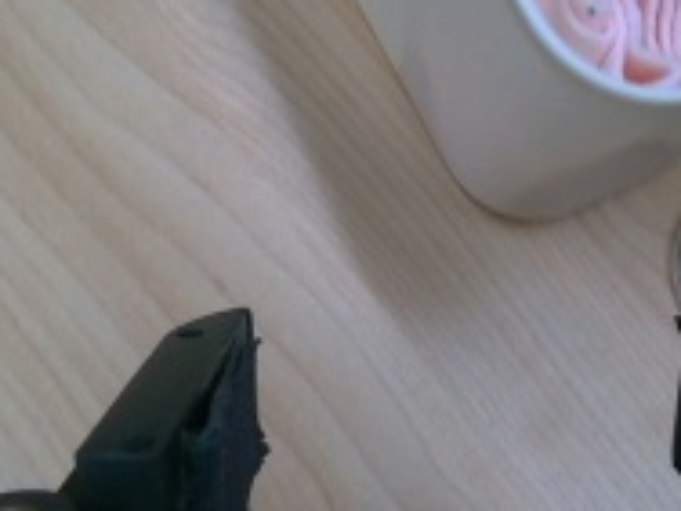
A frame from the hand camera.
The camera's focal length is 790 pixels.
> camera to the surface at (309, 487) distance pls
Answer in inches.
7.4 inches.
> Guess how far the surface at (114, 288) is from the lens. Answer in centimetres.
The camera is 20.0 centimetres from the surface at (114, 288).
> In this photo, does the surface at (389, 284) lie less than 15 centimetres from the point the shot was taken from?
no
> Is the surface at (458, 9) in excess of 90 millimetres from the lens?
yes
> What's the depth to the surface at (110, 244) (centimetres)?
Depth: 20.4 centimetres.
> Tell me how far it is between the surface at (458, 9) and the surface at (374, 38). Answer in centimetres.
I get 6.4 centimetres.
